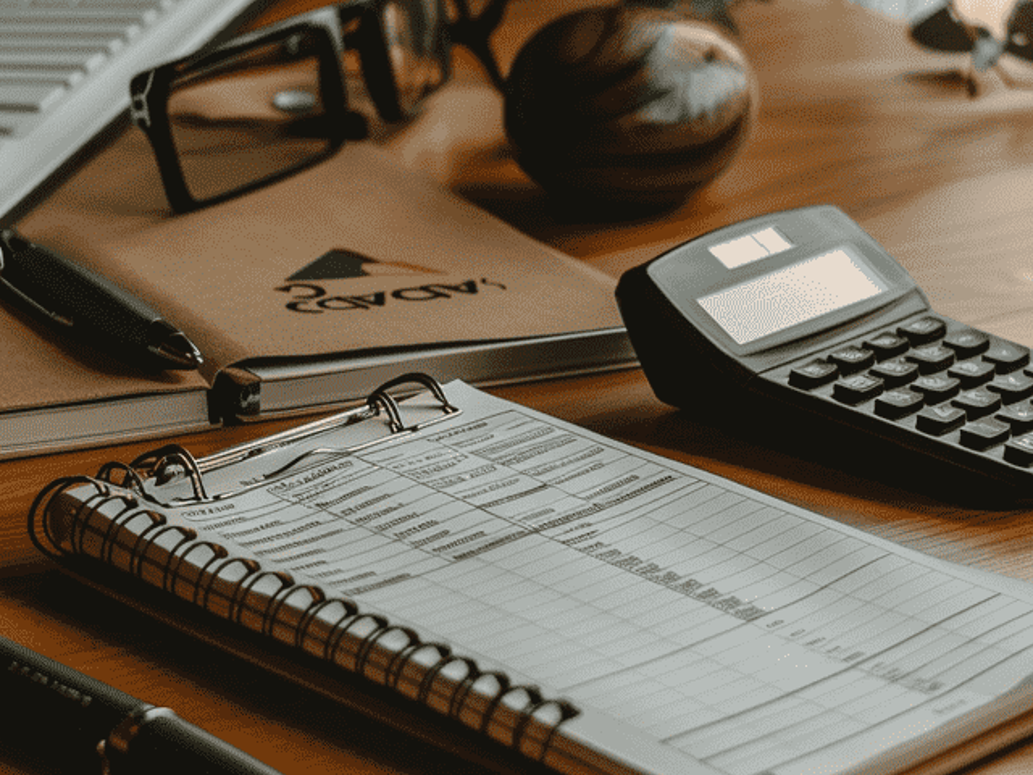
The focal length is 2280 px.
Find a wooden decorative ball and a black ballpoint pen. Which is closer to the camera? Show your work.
Wooden decorative ball: at (627, 107), depth ≈ 56.2 cm
Black ballpoint pen: at (86, 304), depth ≈ 50.3 cm
Compare the depths: 50.3 < 56.2
Answer: black ballpoint pen
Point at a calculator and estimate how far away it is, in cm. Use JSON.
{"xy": [874, 365], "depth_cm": 47.5}
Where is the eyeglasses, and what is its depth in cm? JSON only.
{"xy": [322, 75], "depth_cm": 62.3}
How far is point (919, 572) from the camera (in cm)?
41.0
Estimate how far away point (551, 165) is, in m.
0.577
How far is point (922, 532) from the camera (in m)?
0.443
